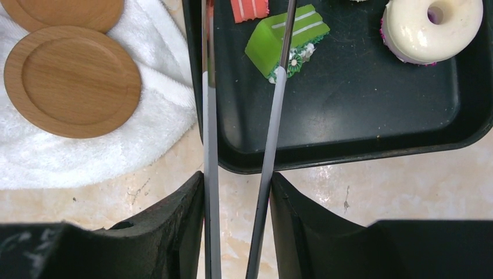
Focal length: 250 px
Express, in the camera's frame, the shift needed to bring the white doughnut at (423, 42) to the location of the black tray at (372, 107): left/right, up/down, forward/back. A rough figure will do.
Left 2 cm; down 5 cm; forward 3 cm

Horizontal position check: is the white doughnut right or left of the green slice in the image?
Right

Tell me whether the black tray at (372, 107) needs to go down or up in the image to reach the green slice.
Up

